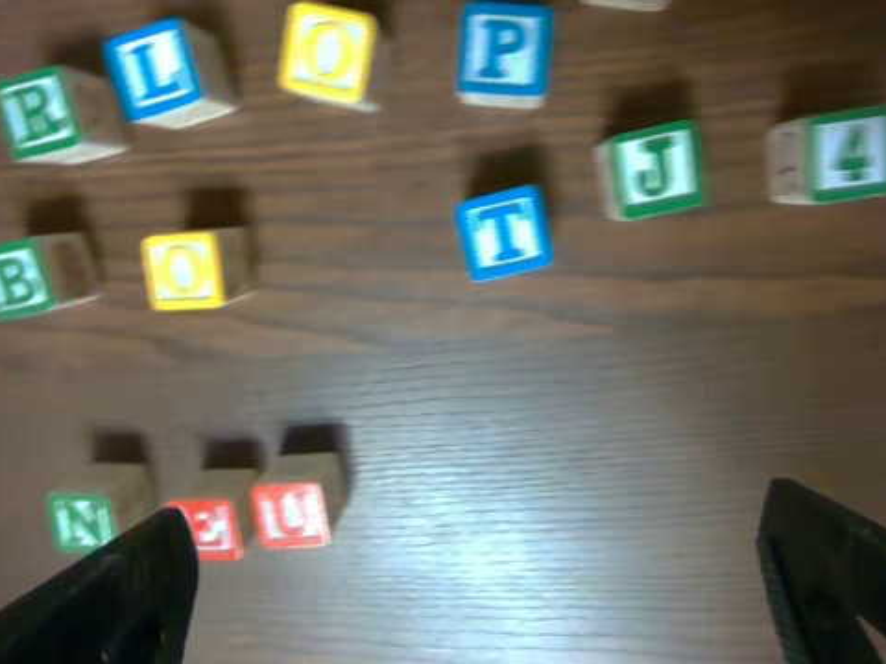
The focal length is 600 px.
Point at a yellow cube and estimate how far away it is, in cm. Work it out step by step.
Location: (196, 264)
Endpoints: (194, 233), (201, 309)
Span in the image = √((201 - 194)² + (309 - 233)²) = 76 px
True span ≈ 3.0 cm
Distance = focal length · true span / span in the image = 600 · 3.0 / 76 = 23.7 cm
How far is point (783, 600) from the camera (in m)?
0.09
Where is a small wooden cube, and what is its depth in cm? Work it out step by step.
Location: (35, 270)
Endpoints: (27, 238), (43, 311)
Span in the image = √((43 - 27)² + (311 - 238)²) = 75 px
True span ≈ 3.0 cm
Distance = focal length · true span / span in the image = 600 · 3.0 / 75 = 24.0 cm
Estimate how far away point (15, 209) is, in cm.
26.8
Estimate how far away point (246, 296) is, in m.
0.27
